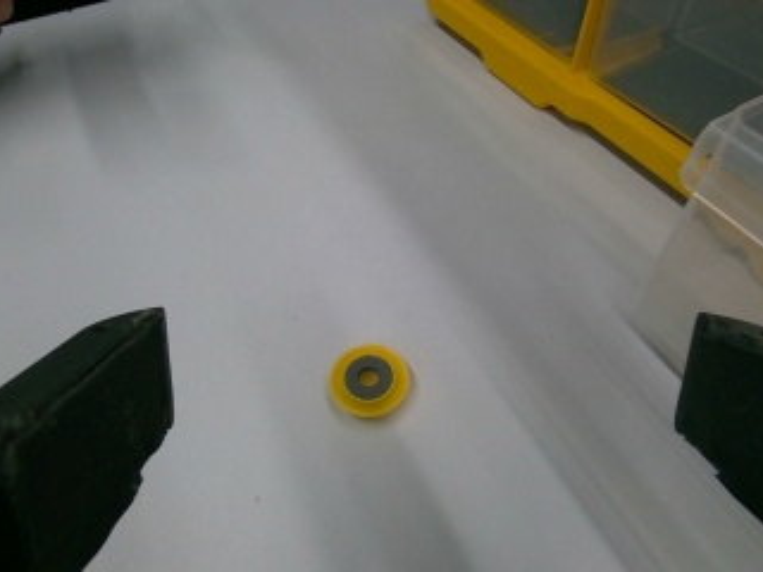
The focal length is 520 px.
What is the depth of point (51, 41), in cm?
37.0
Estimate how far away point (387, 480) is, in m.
0.176
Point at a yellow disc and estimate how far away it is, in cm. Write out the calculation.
Location: (370, 377)
Endpoints: (330, 380), (408, 380)
Size in the image = 408 - 330 = 78 px
Physical size ≈ 3.0 cm
Distance = focal length × physical size / size in the image = 520 × 3.0 / 78 = 20.0 cm
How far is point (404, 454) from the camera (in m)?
0.181
